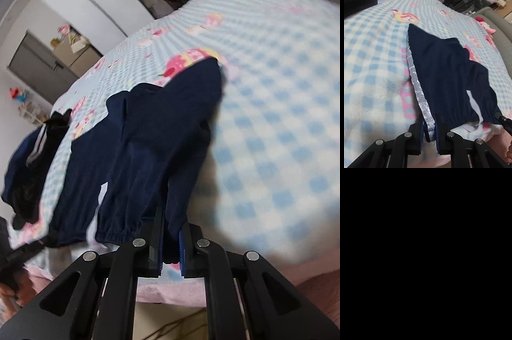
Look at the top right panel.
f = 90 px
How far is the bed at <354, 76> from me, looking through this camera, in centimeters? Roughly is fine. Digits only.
11
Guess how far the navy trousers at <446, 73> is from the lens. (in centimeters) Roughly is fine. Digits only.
22
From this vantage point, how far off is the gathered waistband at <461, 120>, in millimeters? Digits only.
173
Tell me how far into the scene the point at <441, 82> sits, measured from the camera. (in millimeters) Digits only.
196
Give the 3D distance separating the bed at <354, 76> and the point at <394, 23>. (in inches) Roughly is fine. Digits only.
9
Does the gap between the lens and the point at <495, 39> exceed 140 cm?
No.
